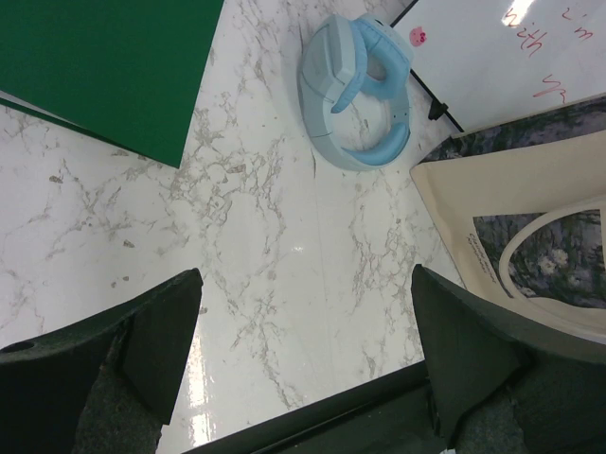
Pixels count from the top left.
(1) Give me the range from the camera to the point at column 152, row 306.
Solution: 0.105 m.
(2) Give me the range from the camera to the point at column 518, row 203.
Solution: 0.523 m.
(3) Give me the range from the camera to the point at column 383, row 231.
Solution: 0.574 m.
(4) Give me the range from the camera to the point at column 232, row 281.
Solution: 0.424 m.
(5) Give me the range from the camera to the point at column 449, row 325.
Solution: 0.105 m.
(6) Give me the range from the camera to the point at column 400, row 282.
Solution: 0.584 m.
